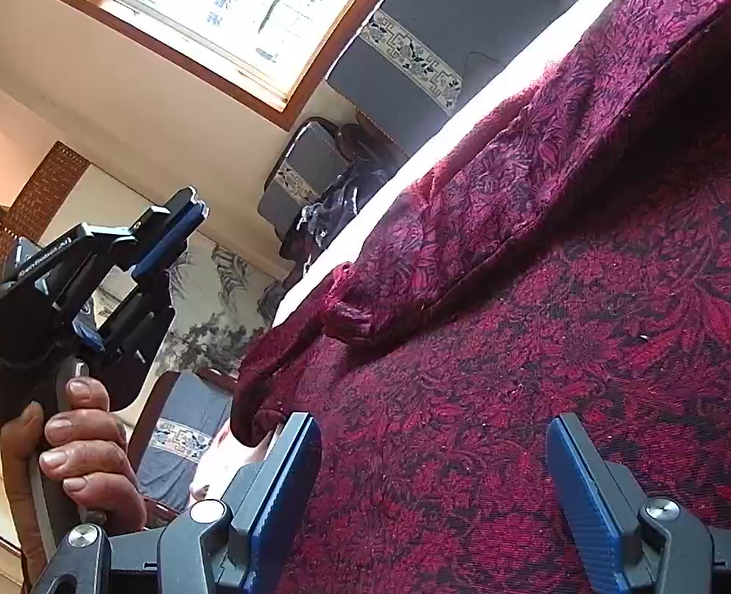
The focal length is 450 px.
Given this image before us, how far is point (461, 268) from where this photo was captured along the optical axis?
251 millimetres

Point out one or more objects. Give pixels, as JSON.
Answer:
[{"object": "dark red floral garment", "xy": [693, 320]}]

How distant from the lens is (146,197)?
2.09 metres

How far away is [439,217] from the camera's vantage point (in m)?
0.31

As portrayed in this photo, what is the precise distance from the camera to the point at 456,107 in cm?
125.8

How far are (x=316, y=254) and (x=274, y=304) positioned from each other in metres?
1.09

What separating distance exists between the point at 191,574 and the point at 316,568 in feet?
0.58

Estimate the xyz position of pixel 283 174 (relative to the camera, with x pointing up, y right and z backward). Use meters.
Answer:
(0.485, -0.337, -1.753)

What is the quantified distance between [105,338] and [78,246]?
0.07m

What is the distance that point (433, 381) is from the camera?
0.720 ft

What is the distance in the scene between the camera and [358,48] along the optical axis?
1.27 metres

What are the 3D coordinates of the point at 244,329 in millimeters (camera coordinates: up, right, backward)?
(-155, -595, -2179)

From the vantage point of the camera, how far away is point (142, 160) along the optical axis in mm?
1963

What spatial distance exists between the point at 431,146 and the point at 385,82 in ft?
3.00

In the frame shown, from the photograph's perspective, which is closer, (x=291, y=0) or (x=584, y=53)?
(x=584, y=53)

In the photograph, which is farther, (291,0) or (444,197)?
(291,0)

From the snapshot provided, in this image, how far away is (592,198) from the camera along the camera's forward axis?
0.19m

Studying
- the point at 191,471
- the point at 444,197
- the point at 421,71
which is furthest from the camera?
the point at 191,471
